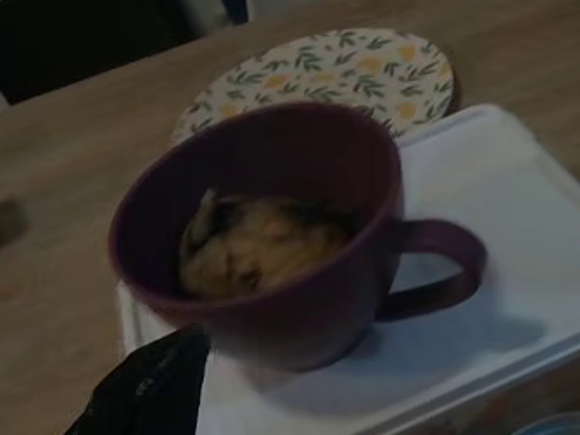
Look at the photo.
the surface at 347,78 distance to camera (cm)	50
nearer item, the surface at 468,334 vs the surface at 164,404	surface at 164,404
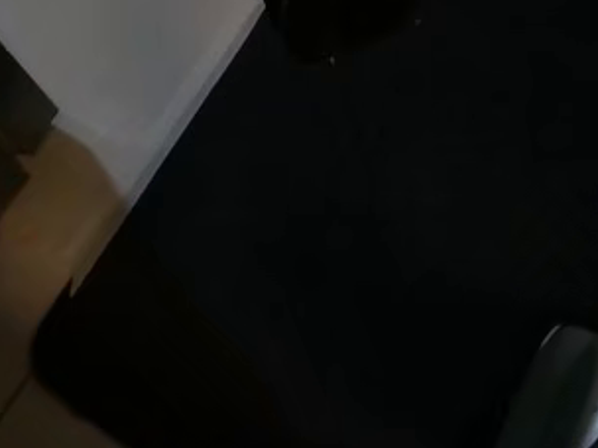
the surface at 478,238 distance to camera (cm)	63
